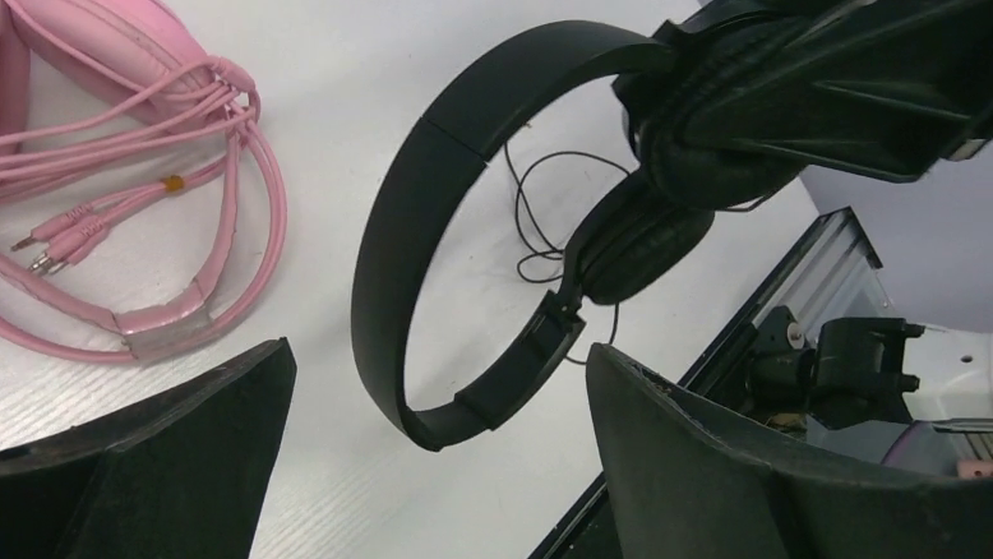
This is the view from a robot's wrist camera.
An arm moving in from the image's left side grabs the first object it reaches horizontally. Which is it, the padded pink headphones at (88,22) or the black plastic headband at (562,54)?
The padded pink headphones.

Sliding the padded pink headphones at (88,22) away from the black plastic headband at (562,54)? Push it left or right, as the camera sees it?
Left.

